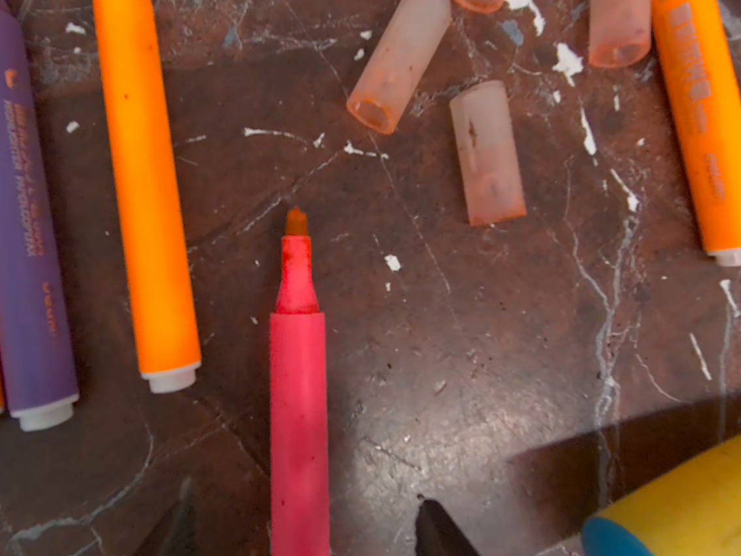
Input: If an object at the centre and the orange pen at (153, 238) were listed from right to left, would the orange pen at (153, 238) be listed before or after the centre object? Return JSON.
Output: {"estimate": "after"}
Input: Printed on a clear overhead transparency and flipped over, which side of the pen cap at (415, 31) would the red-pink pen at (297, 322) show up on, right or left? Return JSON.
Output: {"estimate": "right"}
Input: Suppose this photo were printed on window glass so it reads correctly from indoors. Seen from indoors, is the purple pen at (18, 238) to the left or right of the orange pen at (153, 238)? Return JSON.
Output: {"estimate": "left"}
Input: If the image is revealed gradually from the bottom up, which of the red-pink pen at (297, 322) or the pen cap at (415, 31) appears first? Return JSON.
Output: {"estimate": "the red-pink pen"}
